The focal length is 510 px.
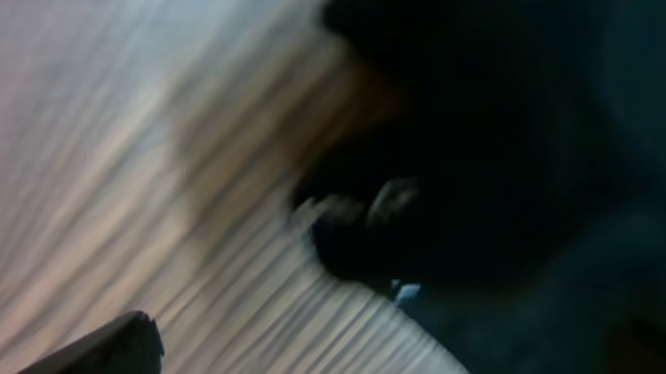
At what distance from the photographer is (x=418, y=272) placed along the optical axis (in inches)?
5.82

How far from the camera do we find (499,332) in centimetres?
15.6

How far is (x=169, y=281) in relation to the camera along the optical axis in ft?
0.499

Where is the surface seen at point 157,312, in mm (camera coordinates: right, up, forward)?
(-51, -37, 156)

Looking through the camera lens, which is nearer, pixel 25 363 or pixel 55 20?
pixel 55 20

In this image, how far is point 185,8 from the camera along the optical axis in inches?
4.78

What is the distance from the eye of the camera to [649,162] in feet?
0.434

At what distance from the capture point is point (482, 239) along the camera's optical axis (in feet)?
0.468

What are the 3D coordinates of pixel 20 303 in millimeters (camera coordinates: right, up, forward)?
(-90, -33, 157)

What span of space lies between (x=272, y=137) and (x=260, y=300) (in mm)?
51

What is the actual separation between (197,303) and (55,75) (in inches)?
2.87

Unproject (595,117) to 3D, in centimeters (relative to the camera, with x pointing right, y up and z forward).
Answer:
(7.0, 1.9, 12.8)

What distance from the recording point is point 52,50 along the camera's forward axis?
0.417 feet

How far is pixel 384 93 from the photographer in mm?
127

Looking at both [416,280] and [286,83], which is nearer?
[286,83]

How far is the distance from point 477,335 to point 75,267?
12.0cm

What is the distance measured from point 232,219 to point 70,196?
1.70 inches

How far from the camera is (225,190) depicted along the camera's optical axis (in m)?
0.140

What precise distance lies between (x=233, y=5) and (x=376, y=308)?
94 millimetres

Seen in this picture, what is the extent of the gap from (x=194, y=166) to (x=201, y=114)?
0.048 ft
